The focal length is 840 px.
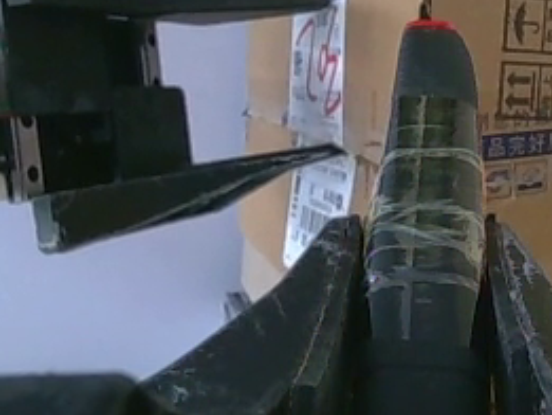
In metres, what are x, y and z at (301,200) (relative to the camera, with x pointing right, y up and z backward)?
(0.013, 0.004, -0.392)

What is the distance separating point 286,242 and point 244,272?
53.8 cm

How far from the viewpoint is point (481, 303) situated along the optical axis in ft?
0.387

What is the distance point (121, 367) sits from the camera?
0.993m

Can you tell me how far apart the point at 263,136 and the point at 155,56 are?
0.288ft

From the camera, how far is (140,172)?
366 millimetres

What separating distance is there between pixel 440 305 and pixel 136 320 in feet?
2.914

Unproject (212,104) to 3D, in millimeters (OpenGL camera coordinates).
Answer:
(-64, 109, -898)

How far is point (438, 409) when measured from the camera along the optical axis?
4.02 inches

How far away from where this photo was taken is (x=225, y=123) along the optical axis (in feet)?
2.974

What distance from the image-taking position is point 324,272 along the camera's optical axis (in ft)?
0.380

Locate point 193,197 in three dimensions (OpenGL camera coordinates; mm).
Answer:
(-31, 4, -338)

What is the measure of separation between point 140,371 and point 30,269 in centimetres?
17.3

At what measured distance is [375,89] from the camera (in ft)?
0.995

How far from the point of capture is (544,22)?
27.0 centimetres

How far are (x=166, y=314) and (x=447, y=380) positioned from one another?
895mm

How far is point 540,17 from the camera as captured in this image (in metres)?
0.270

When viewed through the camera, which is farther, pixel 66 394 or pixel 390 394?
pixel 390 394
